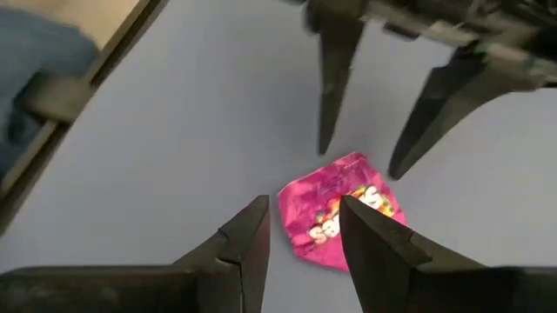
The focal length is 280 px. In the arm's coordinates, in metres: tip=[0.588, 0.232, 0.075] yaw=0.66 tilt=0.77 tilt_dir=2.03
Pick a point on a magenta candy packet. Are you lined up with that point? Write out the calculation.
Magenta candy packet: pixel (310, 196)
Where the gripper would land if it went straight down: (276, 230)
Error right in the image ≈ 0.020 m
Error up in the image ≈ 0.020 m
Image right, in the arm's axes = (cos(yaw), sin(yaw)) = (cos(0.66), sin(0.66)) = (0.790, 0.613)
Image up, in the arm's axes = (-sin(yaw), cos(yaw)) = (-0.613, 0.790)
Move = error right × image right + error up × image up = 0.020 × (0.790, 0.613) + 0.020 × (-0.613, 0.790) = (0.004, 0.028) m
Target = tip + move = (0.588, 0.232) + (0.004, 0.028) = (0.592, 0.260) m
Distance to move = √(0.004² + 0.028²) = 0.028 m
Lined up (within 0.02 m)? 0.028 ≥ 0.02, so no
